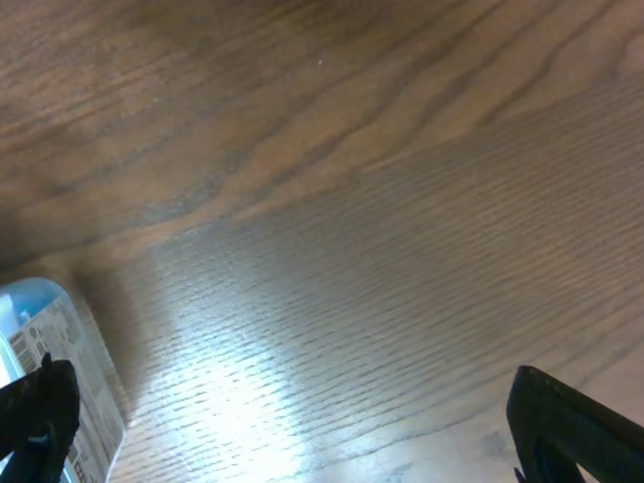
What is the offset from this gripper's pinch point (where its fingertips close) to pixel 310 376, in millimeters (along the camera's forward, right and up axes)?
(162, 0, -45)

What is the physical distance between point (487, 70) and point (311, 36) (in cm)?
9.3

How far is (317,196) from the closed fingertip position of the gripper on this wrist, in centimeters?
15.3

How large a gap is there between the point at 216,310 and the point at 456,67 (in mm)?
183

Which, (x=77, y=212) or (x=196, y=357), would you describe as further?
(x=196, y=357)

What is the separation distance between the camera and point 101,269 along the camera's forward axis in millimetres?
231

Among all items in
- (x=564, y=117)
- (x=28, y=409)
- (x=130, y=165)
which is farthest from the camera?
(x=564, y=117)

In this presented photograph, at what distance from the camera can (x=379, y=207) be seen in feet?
0.790

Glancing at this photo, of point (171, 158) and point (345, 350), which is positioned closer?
point (171, 158)

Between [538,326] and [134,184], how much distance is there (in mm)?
245

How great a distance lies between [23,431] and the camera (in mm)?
73

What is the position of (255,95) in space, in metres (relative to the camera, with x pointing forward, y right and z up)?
(0.222, -0.034, 0.075)

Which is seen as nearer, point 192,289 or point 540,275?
point 192,289

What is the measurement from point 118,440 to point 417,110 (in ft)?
0.810

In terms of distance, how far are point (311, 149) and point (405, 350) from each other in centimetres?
12.9

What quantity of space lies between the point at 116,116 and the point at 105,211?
0.165 ft

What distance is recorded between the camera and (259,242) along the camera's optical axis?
237 mm

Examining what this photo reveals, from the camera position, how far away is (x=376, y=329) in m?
0.255

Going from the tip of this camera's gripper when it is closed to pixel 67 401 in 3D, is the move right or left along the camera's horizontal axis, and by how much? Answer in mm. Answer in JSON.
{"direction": "left", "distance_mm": 47}

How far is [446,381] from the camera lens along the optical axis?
10.50 inches

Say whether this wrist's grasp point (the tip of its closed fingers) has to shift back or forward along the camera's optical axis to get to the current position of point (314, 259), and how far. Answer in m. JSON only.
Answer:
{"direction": "forward", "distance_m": 0.148}

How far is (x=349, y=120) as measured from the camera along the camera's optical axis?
229 millimetres

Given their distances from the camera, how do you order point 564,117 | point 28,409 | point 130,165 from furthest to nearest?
point 564,117
point 130,165
point 28,409

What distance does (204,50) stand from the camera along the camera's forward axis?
21.4cm

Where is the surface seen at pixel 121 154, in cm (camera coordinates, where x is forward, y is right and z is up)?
(22.0, -10.5, 4.5)

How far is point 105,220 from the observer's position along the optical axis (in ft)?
0.741

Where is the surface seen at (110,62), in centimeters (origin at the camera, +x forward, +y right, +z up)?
(21.0, -10.6, 9.0)
